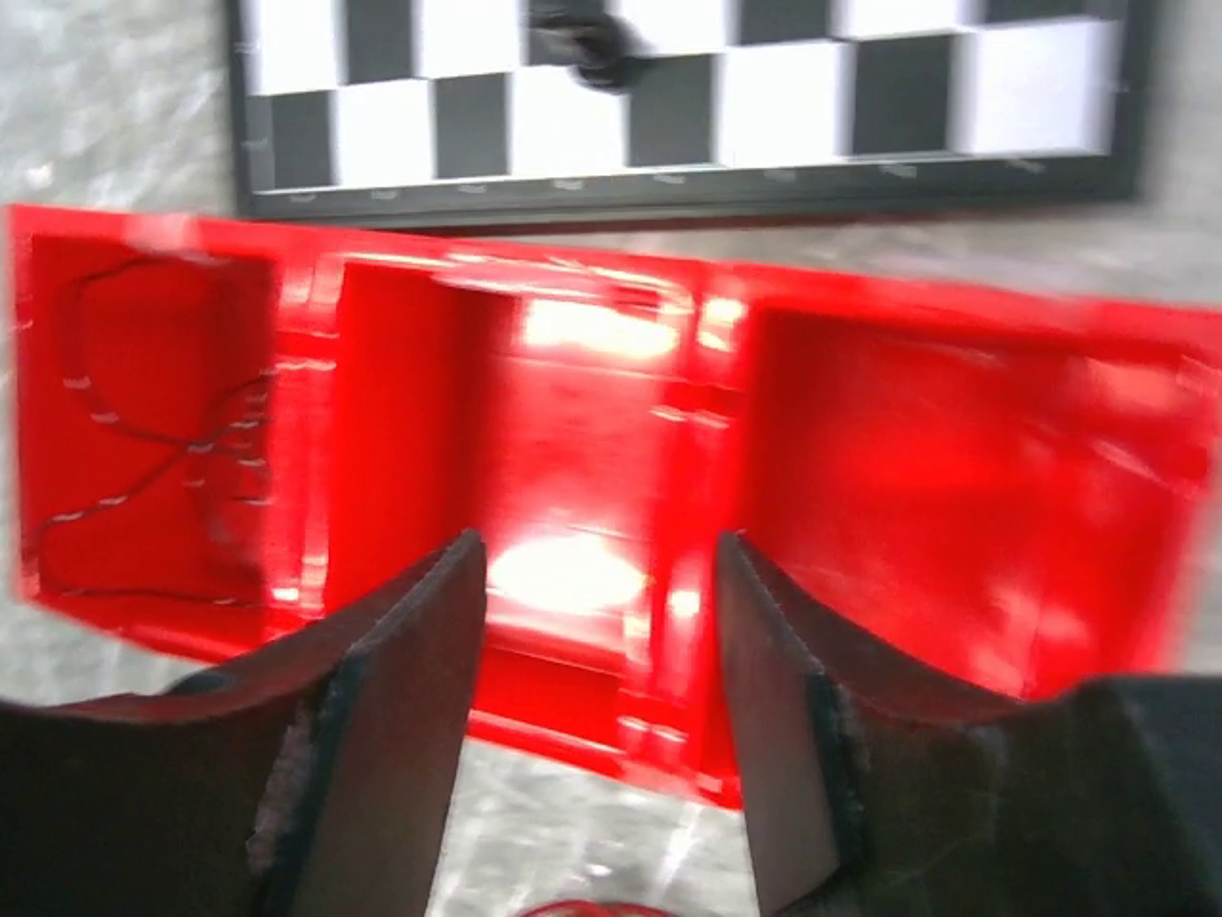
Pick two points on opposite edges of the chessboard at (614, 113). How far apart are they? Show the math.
Real span ≈ 30.8 cm
Endpoints: (233, 113), (1142, 113)
Span in the image = 1142 − 233 = 909 px
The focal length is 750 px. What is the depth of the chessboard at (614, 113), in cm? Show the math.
Distance from the camera = focal length × real span / span in the image = 750 × 30.8 / 909 = 25.4 cm
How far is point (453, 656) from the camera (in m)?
0.118
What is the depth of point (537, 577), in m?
0.299
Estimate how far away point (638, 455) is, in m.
0.281
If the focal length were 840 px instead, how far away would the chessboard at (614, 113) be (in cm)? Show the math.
Distance from the camera = focal length × real span / span in the image = 840 × 30.8 / 909 = 28.5 cm
